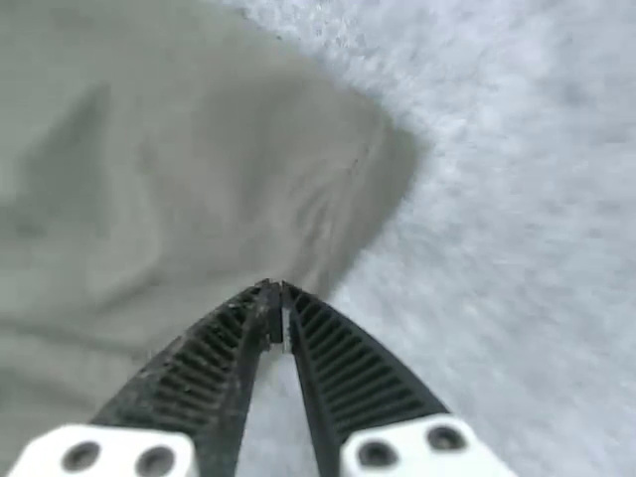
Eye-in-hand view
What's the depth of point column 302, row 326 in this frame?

113 millimeters.

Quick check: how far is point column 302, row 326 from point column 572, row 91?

135 millimeters.

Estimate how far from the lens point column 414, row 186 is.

174 millimeters.

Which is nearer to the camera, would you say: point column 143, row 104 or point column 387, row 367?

Point column 387, row 367.

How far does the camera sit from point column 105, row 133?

156 millimeters.

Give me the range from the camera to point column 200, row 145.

162 millimeters.

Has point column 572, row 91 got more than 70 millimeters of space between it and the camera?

Yes.

